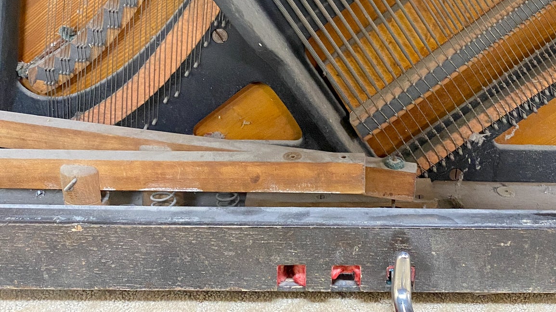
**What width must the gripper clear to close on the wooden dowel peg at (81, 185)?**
roughly 5.6 cm

